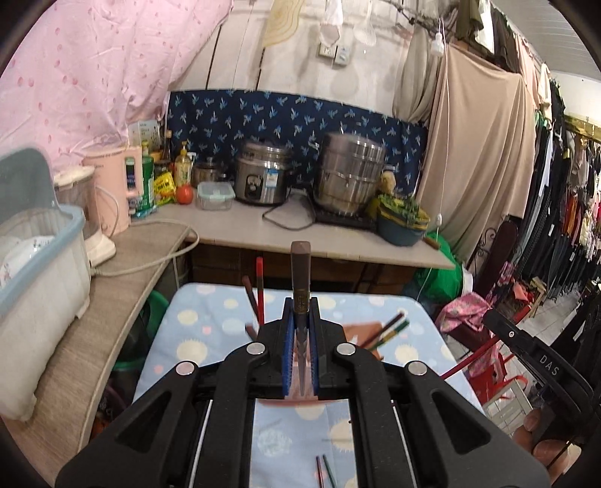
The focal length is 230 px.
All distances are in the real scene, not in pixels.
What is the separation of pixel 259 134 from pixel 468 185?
1252 millimetres

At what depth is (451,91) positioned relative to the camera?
2.804 ft

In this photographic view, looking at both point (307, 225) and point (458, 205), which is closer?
point (307, 225)

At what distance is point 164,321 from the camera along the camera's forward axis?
0.414 m

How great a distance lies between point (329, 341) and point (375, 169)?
0.897 meters

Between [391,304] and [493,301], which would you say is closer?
[391,304]

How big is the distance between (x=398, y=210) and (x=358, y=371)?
865 mm

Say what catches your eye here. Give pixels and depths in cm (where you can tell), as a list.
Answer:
- counter [233, 225]: 77.5 cm
- steel steamer pot [349, 176]: 84.1 cm
- white tub [38, 270]
- blue spotted tablecloth [195, 338]: 40.0 cm
- pink kettle [117, 195]
- brown chopstick [301, 270]: 9.3 cm

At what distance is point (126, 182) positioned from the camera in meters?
0.523

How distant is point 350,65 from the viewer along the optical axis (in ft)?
3.289

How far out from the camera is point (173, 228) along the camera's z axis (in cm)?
62.5

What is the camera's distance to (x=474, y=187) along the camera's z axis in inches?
42.71

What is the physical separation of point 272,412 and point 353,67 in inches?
59.09

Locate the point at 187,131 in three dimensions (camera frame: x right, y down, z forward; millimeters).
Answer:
(-611, -598, 1027)

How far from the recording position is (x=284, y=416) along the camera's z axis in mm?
296

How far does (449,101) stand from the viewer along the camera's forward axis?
0.886 metres

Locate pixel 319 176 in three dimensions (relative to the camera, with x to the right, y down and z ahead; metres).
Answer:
(0.074, -0.273, 0.923)
